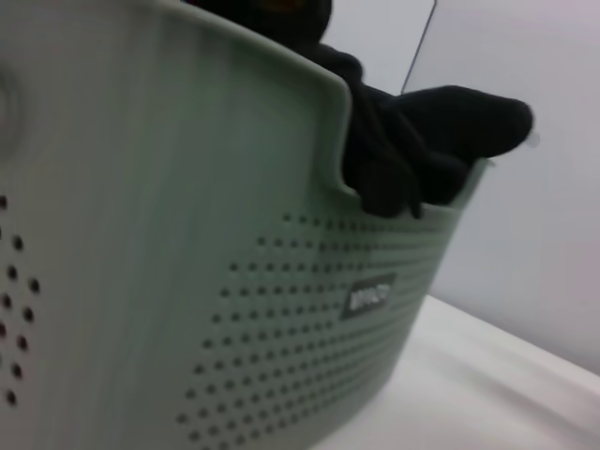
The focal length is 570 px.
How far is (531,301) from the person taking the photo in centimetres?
79.2

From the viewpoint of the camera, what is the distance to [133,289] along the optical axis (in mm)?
193

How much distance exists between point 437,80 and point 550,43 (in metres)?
0.15

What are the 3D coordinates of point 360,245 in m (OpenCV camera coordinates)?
(0.034, 0.009, 0.292)

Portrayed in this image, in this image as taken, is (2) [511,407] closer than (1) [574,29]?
Yes

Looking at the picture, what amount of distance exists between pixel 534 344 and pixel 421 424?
0.43 meters

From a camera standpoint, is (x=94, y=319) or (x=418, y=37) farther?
(x=418, y=37)

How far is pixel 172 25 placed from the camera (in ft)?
0.56

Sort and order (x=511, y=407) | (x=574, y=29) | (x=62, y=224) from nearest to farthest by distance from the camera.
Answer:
(x=62, y=224), (x=511, y=407), (x=574, y=29)

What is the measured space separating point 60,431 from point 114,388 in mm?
24

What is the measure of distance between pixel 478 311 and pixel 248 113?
27.70 inches

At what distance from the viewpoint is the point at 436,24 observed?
81.9cm

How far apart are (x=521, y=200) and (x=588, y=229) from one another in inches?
3.55

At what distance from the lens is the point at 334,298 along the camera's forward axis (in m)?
0.29

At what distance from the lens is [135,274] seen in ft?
0.63

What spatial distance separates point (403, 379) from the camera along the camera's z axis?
1.647ft

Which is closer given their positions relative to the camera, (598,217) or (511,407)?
(511,407)

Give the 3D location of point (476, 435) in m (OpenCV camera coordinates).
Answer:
(0.139, 0.159, 0.439)

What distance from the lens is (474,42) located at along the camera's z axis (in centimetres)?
80.1

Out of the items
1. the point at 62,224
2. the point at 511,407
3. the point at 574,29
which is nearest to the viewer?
the point at 62,224

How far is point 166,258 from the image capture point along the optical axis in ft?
0.64

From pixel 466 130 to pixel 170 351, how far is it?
239mm

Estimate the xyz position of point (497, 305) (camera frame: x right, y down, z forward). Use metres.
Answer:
(0.287, 0.109, 0.810)
